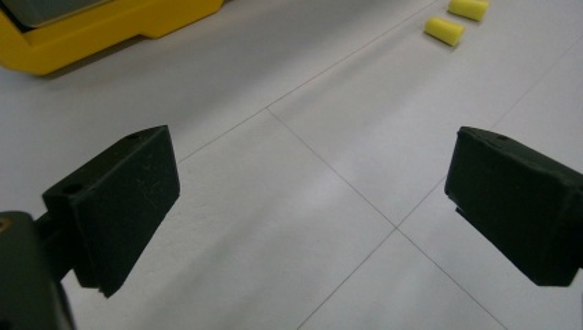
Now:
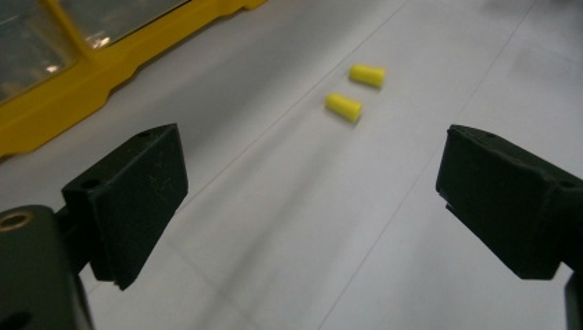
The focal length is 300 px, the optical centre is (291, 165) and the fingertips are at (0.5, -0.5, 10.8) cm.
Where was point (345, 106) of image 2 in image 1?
[447, 29]
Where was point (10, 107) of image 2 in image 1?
out of view
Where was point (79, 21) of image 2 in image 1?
out of view
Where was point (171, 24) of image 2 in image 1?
out of view
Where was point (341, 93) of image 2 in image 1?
[442, 18]
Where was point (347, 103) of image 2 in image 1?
[448, 26]
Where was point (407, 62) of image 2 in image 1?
[509, 4]
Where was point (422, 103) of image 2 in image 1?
[525, 39]
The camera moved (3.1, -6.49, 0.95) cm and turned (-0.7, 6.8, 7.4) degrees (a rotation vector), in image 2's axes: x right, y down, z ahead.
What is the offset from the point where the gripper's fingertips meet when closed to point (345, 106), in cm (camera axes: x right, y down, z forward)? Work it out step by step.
Match in image 1: (447, 29)
Lens distortion: small
Corrected for the turn = (447, 29) rotated by (0.7, -6.8, -7.4) degrees = (387, 15)
Shift in y = 15 − 106 = -91 px
Pixels from centre = 15 − 165 = -150 px
Depth = (focal length × move down − pixels from centre × move ahead) ÷ shift = (300 × (-6.49) − (-150) × 0.95) ÷ (-91) = (-1947 − (-142.5)) ÷ (-91) = -1804.5 ÷ (-91) = 19.8 cm
Right of the camera = (x − centre x) × depth ÷ focal length = (345 − 291) × 19.8 ÷ 300 = 3.6 cm
Down from the camera = (y − centre y) × depth ÷ focal length = (106 − 165) × 19.8 ÷ 300 = -3.9 cm
Offset = (right, down, depth) − fingertips = (3.6, -3.9, 19.8) − (0.5, -0.5, 10.8) = (3.1, -3.4, 9.0) cm
Would the fingertips close on that exact spot? no
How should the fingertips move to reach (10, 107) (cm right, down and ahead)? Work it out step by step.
Match in image 1: out of view, so can't triangulate
Depth by eye ≈ 16.2 cm
Right of the camera ≈ -15.4 cm
Down from the camera ≈ -3.1 cm
Offset = (right, down, depth) − fingertips = (-15.4, -3.1, 16.2) − (0.5, -0.5, 10.8) = (-15.9, -2.6, 5.4) cm
Would the fingertips close on that exact spot? no
